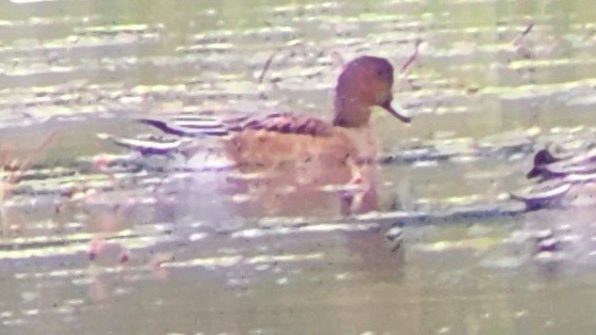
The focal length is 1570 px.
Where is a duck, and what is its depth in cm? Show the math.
Pixel: (292, 132)
Edge pixels: (113, 141), (409, 117)
Span in the image = √((409 − 113)² + (141 − 117)²) = 297 px
Physical span ≈ 43.0 cm
Depth = focal length × physical span ÷ span in the image = 1570 × 43.0 ÷ 297 = 227.3 cm
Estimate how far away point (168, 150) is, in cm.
226.3
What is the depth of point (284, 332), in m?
2.266
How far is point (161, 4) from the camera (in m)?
2.264
